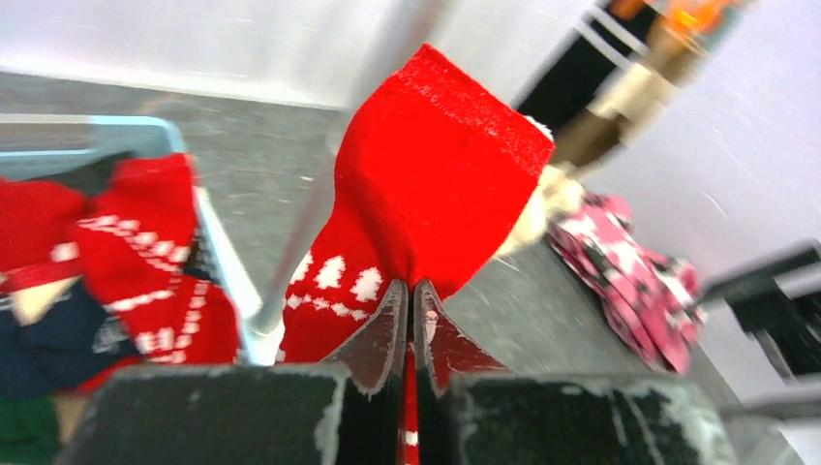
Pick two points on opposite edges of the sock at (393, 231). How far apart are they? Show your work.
True size ≈ 6.0 cm
Endpoints: (335, 187), (462, 285)
Size in the image = √((462 − 335)² + (285 − 187)²) = 160 px
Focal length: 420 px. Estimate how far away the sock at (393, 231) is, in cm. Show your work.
Depth = focal length × true size ÷ size in the image = 420 × 6.0 ÷ 160 = 15.8 cm
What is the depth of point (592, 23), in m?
0.397
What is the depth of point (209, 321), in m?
0.332
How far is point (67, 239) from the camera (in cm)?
30.1
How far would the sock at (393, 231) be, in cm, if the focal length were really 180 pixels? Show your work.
Depth = focal length × true size ÷ size in the image = 180 × 6.0 ÷ 160 = 6.8 cm
